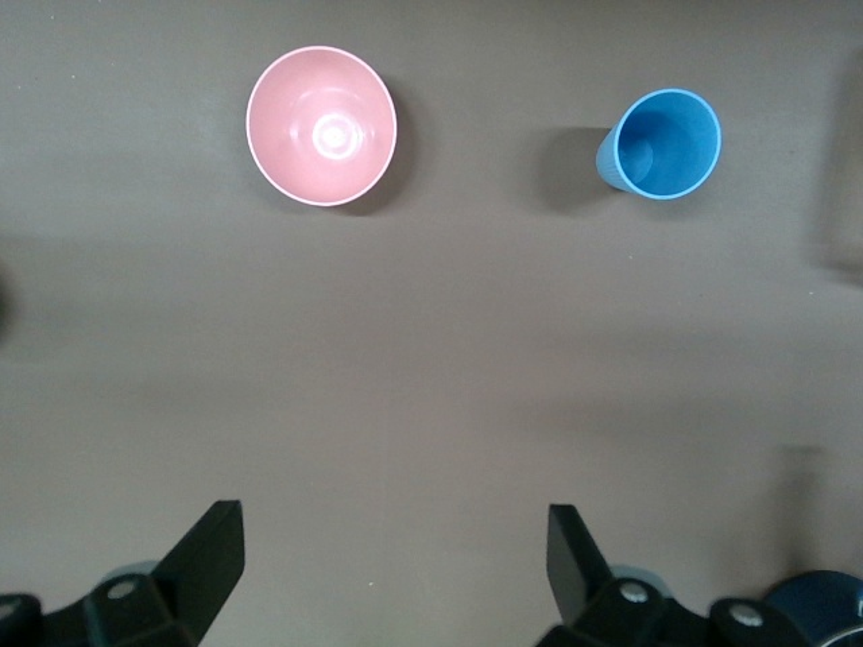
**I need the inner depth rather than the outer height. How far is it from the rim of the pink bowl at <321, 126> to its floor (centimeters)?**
3.9 centimeters

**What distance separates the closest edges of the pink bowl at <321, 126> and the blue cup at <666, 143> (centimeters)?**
17.8 centimeters

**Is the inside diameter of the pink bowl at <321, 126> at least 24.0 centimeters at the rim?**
no

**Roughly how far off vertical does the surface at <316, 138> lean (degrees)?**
80 degrees

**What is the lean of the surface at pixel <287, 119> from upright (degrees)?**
49 degrees

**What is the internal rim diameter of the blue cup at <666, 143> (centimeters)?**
7.5 centimeters

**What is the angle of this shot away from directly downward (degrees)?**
12 degrees

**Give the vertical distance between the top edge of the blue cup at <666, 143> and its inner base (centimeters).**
10.5 centimeters

